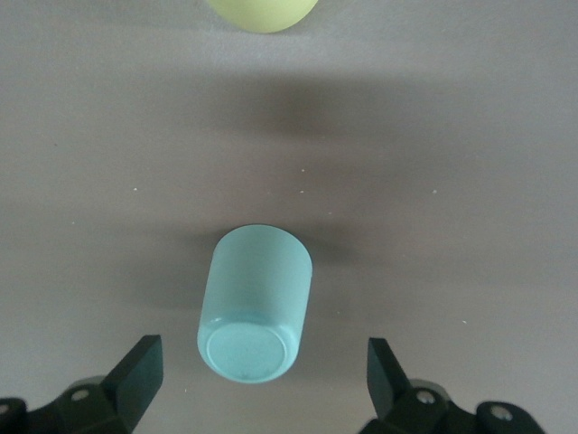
What's the distance from my viewpoint to the spot at 220,19? No need to be exact. Tell me briefly. Answer: Around 20 centimetres.
From the spot at 355,99, how far is the spot at 495,196? No need to be exact. Tell me briefly. Answer: approx 12 centimetres
Find the depth of the spot at 281,141. No need to be exact. Tell me briefly. Answer: Roughly 22 centimetres.
What depth would a depth sensor at the camera report for the spot at 355,99? No need to be exact. Tell me briefly. Answer: About 21 centimetres from the camera.
distance the spot at 220,19 and the spot at 281,141
No need to be exact. Tell me briefly. Answer: Looks like 8 centimetres.
Say the depth of the spot at 470,252. No need to be exact. Tell me briefly. Answer: About 25 centimetres from the camera.
